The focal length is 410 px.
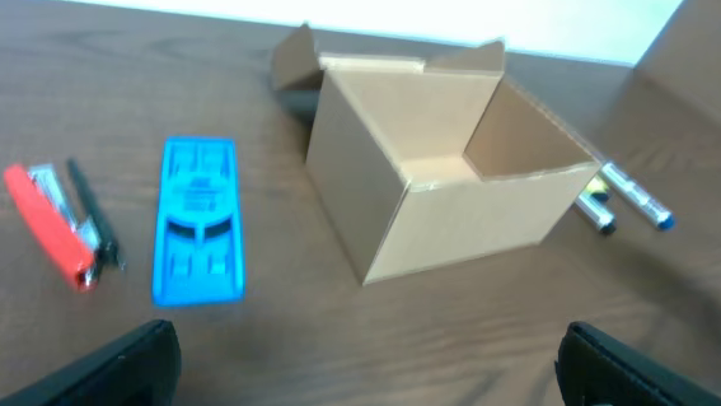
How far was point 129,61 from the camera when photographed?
0.427 m

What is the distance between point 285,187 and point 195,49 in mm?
246

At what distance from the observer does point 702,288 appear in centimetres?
40.8

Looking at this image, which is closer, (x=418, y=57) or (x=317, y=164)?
(x=317, y=164)

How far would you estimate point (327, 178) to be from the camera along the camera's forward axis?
336 mm

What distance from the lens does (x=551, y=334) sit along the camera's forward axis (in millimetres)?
317

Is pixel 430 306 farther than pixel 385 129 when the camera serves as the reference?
No

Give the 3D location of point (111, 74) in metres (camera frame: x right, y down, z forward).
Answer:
(-0.246, -0.127, 0.405)

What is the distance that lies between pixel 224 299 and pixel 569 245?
0.323 m

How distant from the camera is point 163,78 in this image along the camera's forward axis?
1.389 feet

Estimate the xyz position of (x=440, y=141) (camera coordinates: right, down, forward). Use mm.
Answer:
(81, -62, 418)

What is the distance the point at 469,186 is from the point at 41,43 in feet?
1.452

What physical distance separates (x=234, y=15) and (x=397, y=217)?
0.461 m

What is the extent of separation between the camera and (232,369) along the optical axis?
0.238 metres

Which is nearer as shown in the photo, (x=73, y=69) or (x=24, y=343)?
(x=24, y=343)

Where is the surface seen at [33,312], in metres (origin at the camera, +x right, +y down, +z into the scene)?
(-0.183, 0.061, 0.232)

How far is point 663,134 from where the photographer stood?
0.685m

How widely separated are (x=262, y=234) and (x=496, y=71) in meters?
0.267

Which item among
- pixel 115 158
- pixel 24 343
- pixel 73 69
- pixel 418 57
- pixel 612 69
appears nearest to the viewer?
pixel 24 343

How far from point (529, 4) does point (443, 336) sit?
0.679 m

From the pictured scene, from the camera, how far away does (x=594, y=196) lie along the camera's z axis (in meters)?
0.470

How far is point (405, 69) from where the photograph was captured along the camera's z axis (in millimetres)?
343

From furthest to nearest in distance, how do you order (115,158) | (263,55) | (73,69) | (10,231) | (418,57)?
(418,57) → (263,55) → (73,69) → (115,158) → (10,231)
